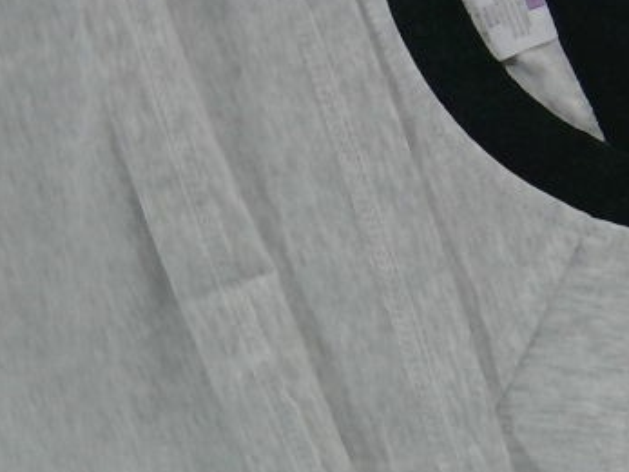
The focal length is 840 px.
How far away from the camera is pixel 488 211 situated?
0.24 metres

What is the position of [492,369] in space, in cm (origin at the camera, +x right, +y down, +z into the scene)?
(5.3, 4.0, 24.6)

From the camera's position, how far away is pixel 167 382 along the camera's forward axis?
0.27 meters

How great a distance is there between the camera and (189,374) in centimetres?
26.4

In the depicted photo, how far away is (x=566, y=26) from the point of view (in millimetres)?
239

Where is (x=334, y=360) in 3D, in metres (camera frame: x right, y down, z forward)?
(0.006, 0.038, 0.254)

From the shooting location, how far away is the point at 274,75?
0.842ft

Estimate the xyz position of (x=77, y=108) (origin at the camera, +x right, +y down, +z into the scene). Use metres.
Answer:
(-0.074, -0.040, 0.269)

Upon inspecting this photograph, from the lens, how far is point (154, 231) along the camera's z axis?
26.4 cm

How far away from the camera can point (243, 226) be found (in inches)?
10.19

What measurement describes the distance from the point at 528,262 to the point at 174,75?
0.12 m

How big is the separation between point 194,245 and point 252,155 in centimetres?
3.3

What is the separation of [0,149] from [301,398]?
12.4 centimetres

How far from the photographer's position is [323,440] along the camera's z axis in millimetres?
255

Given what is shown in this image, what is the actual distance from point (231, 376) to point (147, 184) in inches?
2.56

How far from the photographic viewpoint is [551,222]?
9.48 inches

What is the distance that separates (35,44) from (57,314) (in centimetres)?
8.6

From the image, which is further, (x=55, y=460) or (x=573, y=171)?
(x=55, y=460)

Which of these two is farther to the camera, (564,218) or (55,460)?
(55,460)

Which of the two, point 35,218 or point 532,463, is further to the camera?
point 35,218

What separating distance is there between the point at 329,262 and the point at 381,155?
36 mm
